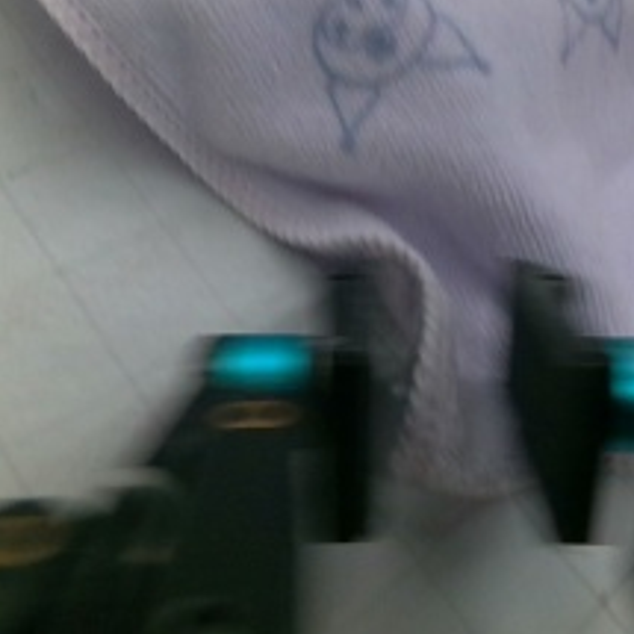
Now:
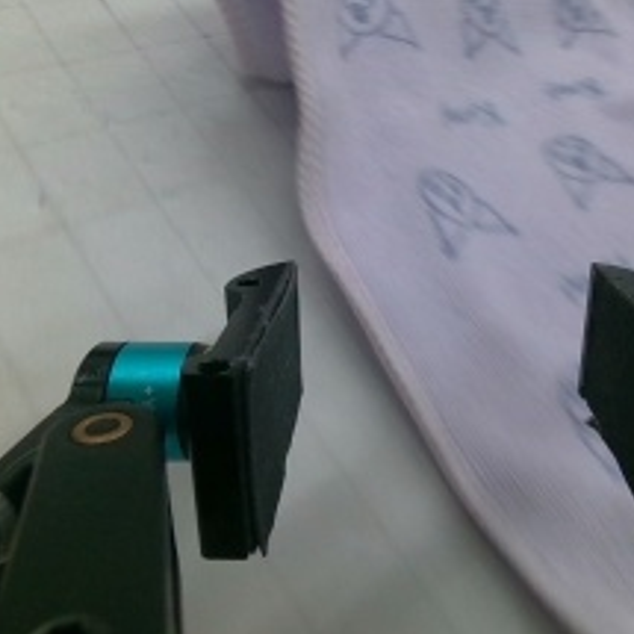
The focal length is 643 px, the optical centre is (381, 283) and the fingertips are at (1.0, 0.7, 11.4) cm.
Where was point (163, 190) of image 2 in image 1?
[11, 168]
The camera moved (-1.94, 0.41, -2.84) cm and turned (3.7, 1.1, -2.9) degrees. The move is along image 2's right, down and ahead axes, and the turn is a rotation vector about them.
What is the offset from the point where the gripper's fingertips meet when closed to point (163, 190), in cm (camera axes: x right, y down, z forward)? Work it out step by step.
In image 1: (11, 168)
Lens distortion: small
Corrected for the turn = (11, 168) rotated by (-3.7, -1.1, 2.9) degrees = (4, 191)
Disparity in x = 4 − 163 = -159 px
Pixels from centre = 4 − 381 = -377 px
Depth = (focal length × move right − pixels from centre × move ahead) ÷ disparity = (643 × (-1.94) − (-377) × (-2.84)) ÷ (-159) = (-1247.42 − 1070.68) ÷ (-159) = -2318.1 ÷ (-159) = 14.6 cm
Right of the camera = (x − centre x) × depth ÷ focal length = (163 − 381) × 14.6 ÷ 643 = -4.9 cm
Down from the camera = (y − centre y) × depth ÷ focal length = (190 − 283) × 14.6 ÷ 643 = -2.1 cm
From the fingertips = (right, down, depth) − fingertips = (-4.9, -2.1, 14.6) − (1.0, 0.7, 11.4) = (-5.9, -2.8, 3.2) cm
Between the fingers? no
